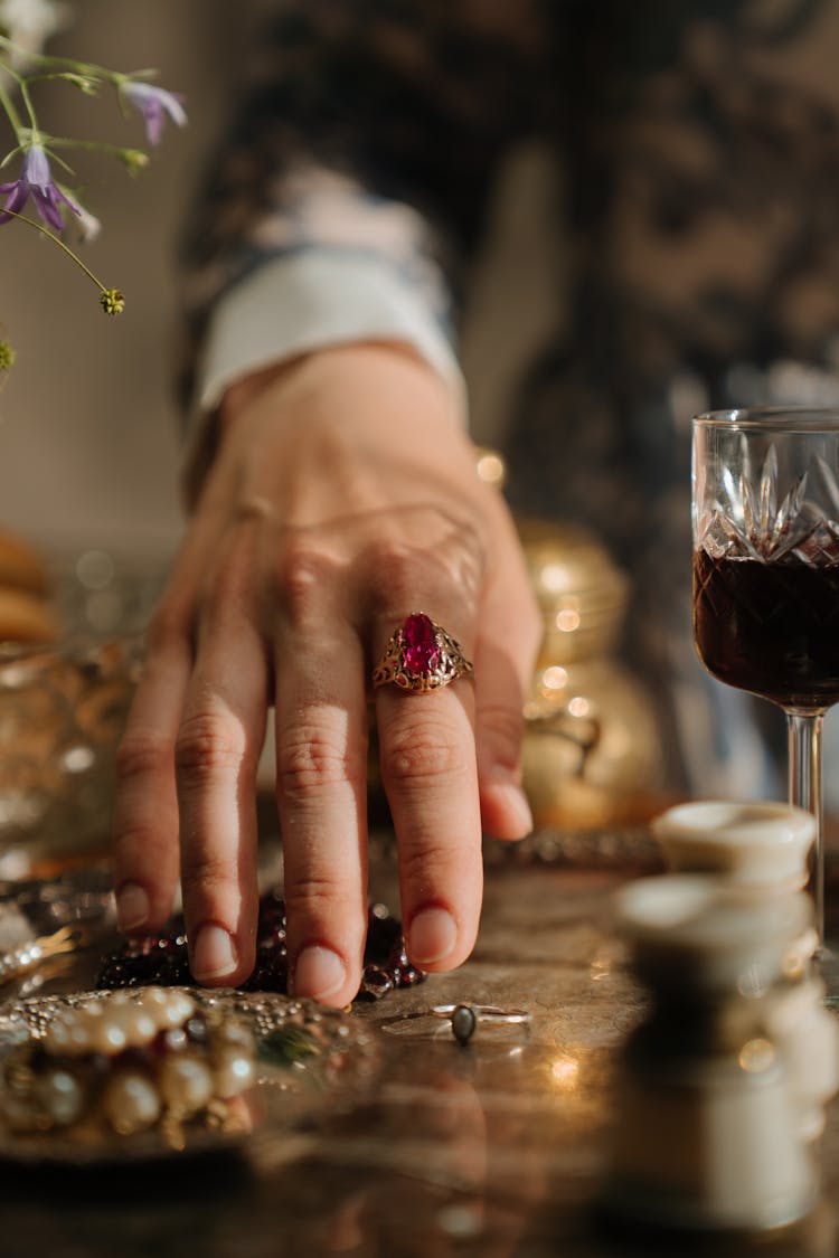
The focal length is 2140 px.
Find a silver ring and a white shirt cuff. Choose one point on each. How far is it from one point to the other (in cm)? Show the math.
Silver ring: at (477, 1015), depth ≈ 46.8 cm
White shirt cuff: at (316, 320), depth ≈ 65.4 cm
Gap across the image ≈ 18.5 cm
Depth gap = 65.4 - 46.8 = 18.6 cm
Total distance = sqrt(gap across the image^2 + depth gap^2) = sqrt(18.5^2 + 18.6^2) = 26.2 cm
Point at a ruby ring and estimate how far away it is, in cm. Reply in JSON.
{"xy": [422, 656], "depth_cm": 49.2}
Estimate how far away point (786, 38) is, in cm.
72.9
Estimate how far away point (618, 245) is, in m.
0.794
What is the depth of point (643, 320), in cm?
78.8
